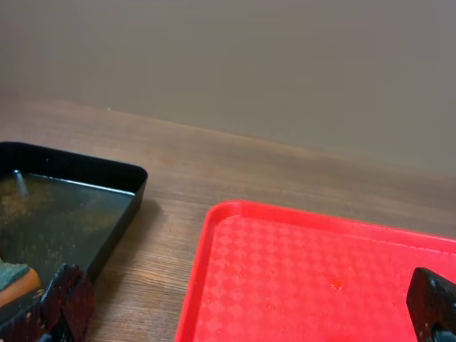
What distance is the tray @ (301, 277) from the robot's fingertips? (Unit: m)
The gap is 0.251 m.

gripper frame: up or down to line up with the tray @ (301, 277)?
Move down.

